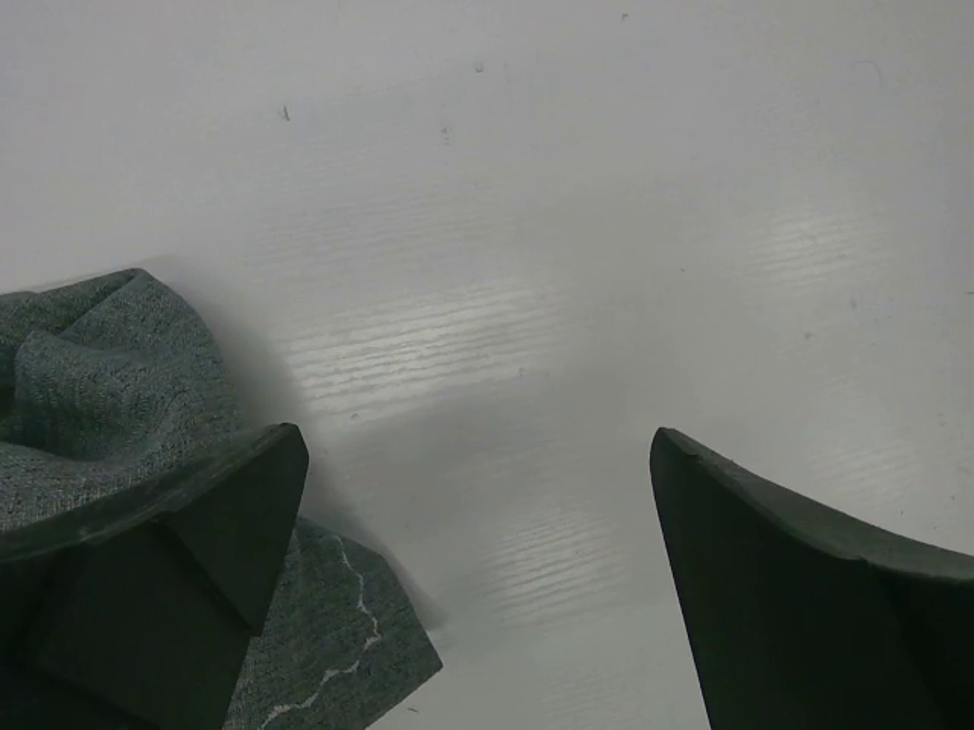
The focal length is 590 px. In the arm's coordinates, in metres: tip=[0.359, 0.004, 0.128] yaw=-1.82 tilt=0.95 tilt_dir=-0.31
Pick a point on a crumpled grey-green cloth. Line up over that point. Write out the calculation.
Crumpled grey-green cloth: pixel (92, 365)
Spot straight below the gripper: (461, 425)
Gap right in the picture ≈ -0.128 m
Gap up in the picture ≈ 0.022 m
Picture right, in the arm's axes = (cos(yaw), sin(yaw)) = (cos(-1.82), sin(-1.82)) = (-0.247, -0.969)
Picture up, in the arm's axes = (-sin(yaw), cos(yaw)) = (0.969, -0.247)
Move = gap right × picture right + gap up × picture up = -0.128 × (-0.247, -0.969) + 0.022 × (0.969, -0.247) = (0.053, 0.119) m
New position = tip + move = (0.359, 0.004) + (0.053, 0.119) = (0.412, 0.123) m
Length of the move = √(0.053² + 0.119²) = 0.130 m
Already lined up (within 0.02 m)? 0.130 ≥ 0.02, so no
